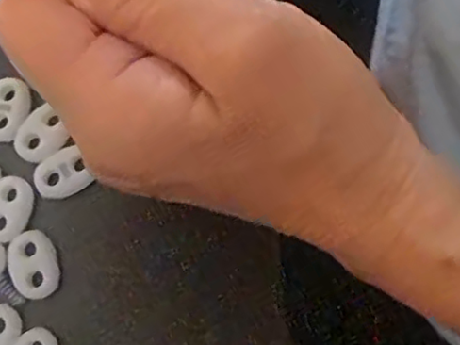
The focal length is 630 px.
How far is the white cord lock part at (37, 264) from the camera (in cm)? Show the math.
Opposite edges: (33, 229), (33, 299)
Physical size ≈ 2.3 cm
Apparent size = 299 − 229 = 70 px
Distance = focal length × physical size / apparent size = 630 × 2.3 / 70 = 20.7 cm
